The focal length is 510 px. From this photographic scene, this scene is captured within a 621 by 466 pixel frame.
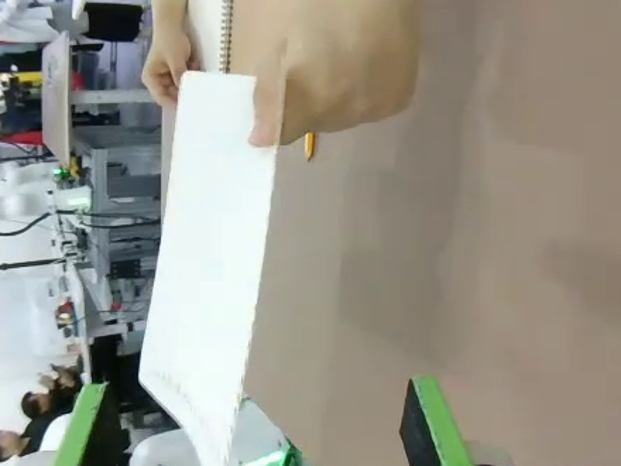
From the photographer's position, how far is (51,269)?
2406mm

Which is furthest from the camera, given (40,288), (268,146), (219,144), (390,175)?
(40,288)

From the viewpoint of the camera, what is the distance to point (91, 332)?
7.551ft

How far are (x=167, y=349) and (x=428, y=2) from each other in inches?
11.47

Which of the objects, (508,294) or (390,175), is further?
(390,175)

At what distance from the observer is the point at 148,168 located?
2.321 meters

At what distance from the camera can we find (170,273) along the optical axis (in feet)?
1.042

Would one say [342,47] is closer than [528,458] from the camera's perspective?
Yes

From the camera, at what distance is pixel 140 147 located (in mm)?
2247

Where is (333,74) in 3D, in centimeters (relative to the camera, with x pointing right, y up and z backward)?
(1.2, 7.9, -24.7)

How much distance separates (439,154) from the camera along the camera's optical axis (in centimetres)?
33.6

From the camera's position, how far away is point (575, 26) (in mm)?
240

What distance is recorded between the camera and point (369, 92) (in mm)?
258

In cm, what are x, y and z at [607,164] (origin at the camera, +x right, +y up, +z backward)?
(15.5, 3.6, -23.6)

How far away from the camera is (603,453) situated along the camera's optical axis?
23.8cm

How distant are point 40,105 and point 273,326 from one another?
312.2 centimetres

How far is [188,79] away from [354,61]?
107mm

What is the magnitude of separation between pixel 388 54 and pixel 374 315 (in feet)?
0.729

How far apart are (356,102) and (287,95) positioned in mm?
37

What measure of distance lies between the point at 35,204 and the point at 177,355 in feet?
7.148

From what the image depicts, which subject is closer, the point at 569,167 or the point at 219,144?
the point at 569,167

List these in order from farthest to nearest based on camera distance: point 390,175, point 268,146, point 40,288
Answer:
1. point 40,288
2. point 390,175
3. point 268,146

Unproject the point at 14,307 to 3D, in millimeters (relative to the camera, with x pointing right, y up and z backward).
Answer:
(-1537, -381, -2347)
